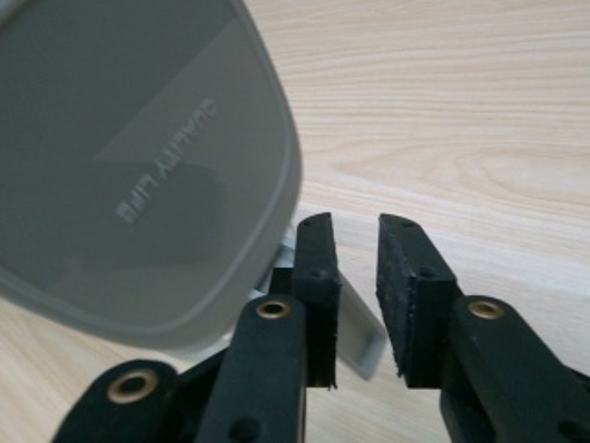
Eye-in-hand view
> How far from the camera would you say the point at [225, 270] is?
It's 12.1 cm away.
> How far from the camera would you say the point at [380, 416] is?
It's 17.1 cm away.
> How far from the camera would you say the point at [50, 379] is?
It's 26.5 cm away.
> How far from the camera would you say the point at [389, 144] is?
It's 26.2 cm away.
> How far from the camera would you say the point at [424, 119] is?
It's 26.3 cm away.
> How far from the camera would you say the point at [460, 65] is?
It's 27.9 cm away.
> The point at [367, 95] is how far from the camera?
Somewhere near 30.1 cm.
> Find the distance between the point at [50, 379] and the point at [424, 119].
Estimated: 29.6 cm.
